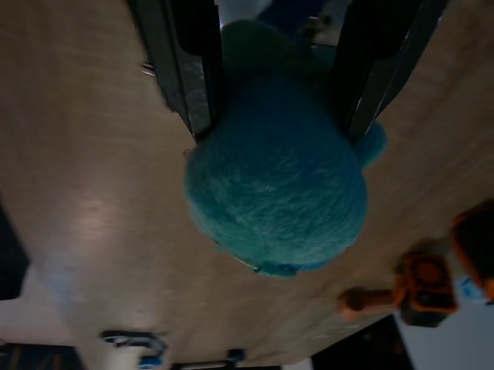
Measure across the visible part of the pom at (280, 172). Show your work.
Actual size ≈ 6.8 cm
Endpoints: (254, 269), (311, 61)
Size in the image = √((311 − 254)² + (269 − 61)²) = 216 px
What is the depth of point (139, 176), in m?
0.28
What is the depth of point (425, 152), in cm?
27.3
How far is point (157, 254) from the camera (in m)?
0.39
